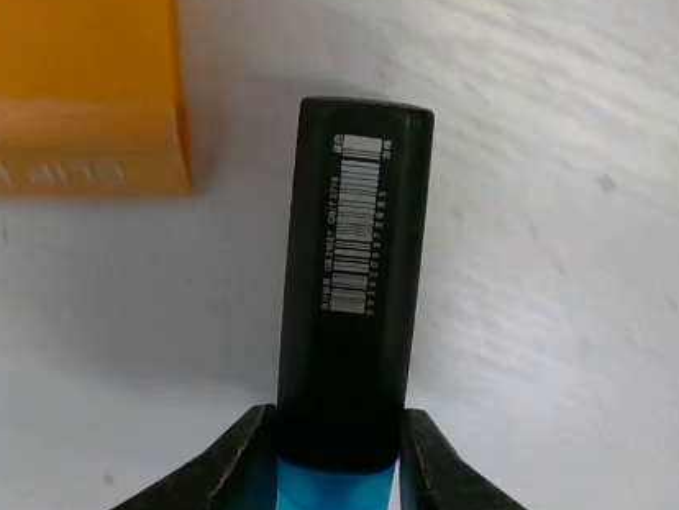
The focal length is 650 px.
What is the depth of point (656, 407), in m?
0.18
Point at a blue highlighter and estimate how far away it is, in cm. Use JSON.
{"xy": [363, 151], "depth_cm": 12.2}
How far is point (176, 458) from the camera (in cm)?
17.7
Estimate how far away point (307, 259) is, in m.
0.13
